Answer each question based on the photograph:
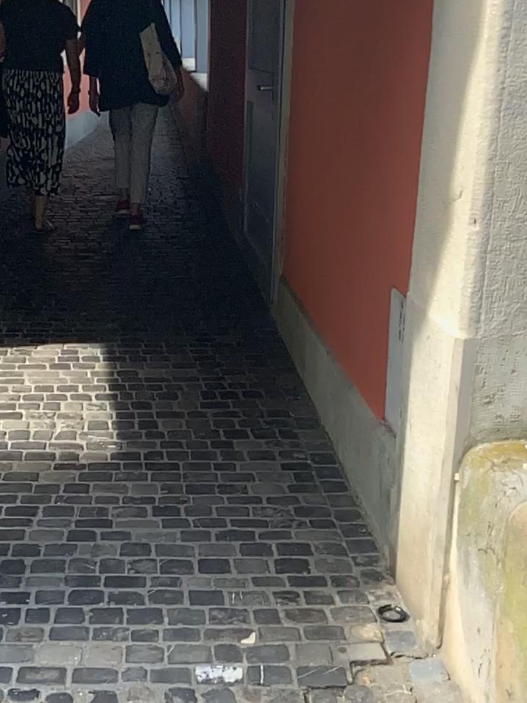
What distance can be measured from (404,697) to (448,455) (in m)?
0.56

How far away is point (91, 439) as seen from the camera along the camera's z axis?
4016 millimetres

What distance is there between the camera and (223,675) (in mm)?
2674

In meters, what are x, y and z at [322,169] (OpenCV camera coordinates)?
(0.22, -0.68, 4.46)

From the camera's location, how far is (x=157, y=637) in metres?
2.82

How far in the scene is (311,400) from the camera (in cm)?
444

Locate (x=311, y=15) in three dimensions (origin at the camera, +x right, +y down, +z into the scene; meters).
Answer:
(0.18, -1.29, 4.63)

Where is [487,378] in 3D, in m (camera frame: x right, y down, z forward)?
(0.50, 0.06, 2.62)

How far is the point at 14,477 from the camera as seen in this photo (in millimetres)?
3675

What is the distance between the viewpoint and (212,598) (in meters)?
3.01

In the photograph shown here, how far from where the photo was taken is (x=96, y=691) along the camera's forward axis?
2.59 metres

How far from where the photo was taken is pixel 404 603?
300 cm

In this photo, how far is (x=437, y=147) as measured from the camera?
2.89 metres
